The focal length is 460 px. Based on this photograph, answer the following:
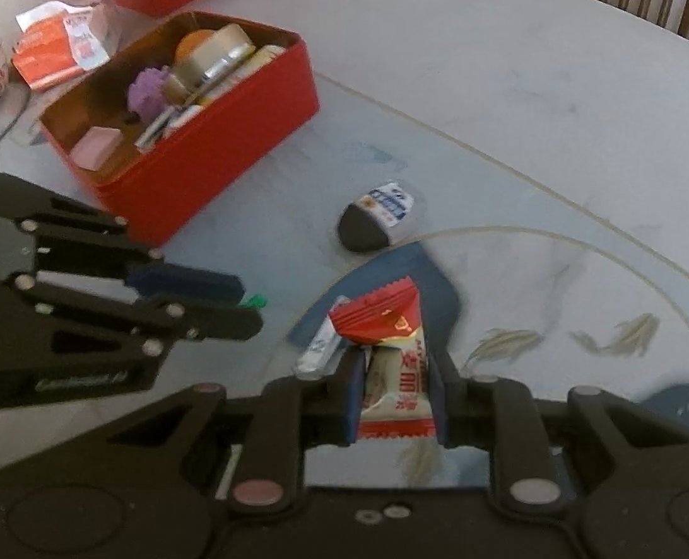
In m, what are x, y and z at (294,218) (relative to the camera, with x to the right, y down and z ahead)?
(-0.031, -0.038, 0.293)

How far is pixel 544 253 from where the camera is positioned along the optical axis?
0.813ft

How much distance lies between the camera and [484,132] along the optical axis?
308mm

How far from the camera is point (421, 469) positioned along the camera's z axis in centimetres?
19.9

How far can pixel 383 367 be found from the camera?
130 millimetres

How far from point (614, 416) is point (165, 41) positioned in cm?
46.2

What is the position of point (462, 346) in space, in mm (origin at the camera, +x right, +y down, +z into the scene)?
(59, 34, 228)

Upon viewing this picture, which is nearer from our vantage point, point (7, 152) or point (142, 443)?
point (142, 443)

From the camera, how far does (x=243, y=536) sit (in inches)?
2.00

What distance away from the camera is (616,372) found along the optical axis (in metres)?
0.203

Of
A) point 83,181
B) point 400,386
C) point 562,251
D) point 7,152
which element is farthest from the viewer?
point 7,152

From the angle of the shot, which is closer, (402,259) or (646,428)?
(646,428)

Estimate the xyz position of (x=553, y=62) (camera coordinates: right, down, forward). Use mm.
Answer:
(177, -186, 343)

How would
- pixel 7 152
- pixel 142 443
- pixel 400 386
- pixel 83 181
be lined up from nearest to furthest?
1. pixel 142 443
2. pixel 400 386
3. pixel 83 181
4. pixel 7 152

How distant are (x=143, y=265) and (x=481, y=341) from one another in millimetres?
166

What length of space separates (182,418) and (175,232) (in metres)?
0.244

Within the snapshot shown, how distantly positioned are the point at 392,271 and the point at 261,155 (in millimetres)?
140

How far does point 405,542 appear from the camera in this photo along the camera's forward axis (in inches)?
1.95

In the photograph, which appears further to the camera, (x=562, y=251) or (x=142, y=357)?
(x=562, y=251)

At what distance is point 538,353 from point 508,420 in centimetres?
15.7

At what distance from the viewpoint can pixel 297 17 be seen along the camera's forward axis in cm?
45.6

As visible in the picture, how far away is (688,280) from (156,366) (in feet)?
0.890

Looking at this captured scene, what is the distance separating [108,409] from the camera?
241mm
